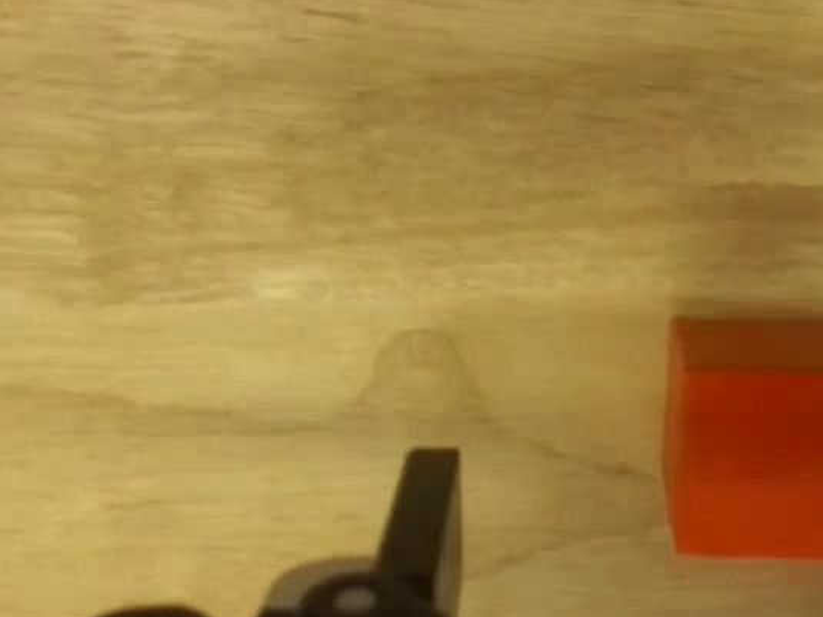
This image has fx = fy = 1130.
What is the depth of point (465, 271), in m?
0.199
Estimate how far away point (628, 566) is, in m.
0.215
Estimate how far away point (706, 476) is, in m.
0.177
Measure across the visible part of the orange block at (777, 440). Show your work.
True size ≈ 4.3 cm
Opposite edges: (772, 558), (783, 313)
Size in pixels = √((783 - 772)² + (558 - 313)²) = 245 px
